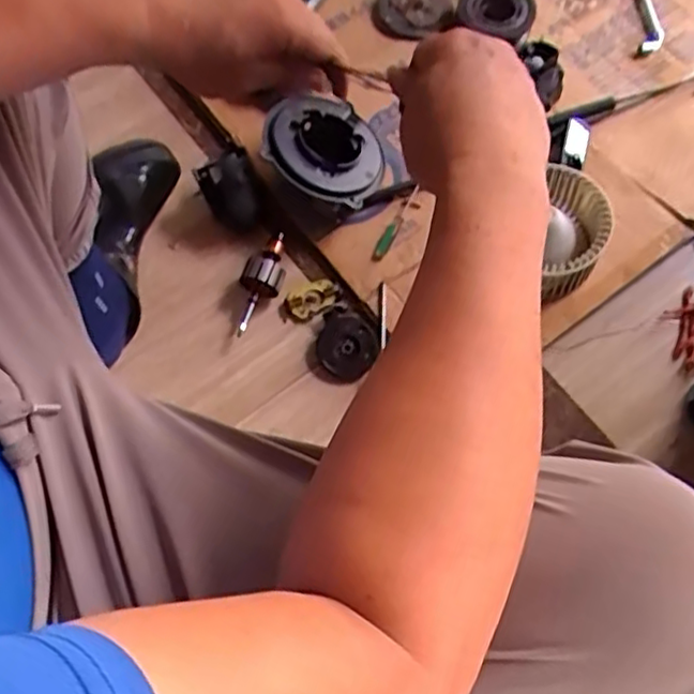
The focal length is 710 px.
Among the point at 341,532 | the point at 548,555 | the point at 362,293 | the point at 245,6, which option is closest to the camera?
the point at 341,532

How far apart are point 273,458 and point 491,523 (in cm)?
16.3

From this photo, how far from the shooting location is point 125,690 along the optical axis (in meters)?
0.177

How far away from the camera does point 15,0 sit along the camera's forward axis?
0.397m

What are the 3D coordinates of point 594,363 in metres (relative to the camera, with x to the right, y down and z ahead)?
(0.303, 0.020, 0.870)

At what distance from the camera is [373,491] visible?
274 millimetres

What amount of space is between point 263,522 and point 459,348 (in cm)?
14.9

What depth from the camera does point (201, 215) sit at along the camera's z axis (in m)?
0.861

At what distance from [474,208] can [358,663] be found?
0.192 meters

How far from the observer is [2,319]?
0.427 m

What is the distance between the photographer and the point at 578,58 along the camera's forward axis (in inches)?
36.82

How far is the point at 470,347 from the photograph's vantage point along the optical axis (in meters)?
0.292

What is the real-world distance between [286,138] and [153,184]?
172 mm

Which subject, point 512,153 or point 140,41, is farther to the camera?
point 140,41

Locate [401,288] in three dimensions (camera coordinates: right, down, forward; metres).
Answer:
(0.062, -0.067, 0.814)

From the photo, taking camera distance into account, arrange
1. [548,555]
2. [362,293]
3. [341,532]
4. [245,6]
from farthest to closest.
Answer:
[362,293] → [245,6] → [548,555] → [341,532]

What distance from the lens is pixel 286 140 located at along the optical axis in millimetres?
780

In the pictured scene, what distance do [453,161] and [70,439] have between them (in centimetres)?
26.2

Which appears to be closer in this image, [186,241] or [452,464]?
[452,464]

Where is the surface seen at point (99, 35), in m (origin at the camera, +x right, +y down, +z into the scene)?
(-0.141, -0.177, 0.405)

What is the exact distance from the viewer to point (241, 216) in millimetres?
835

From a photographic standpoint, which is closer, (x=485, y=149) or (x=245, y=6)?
(x=485, y=149)

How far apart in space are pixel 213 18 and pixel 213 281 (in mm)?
434
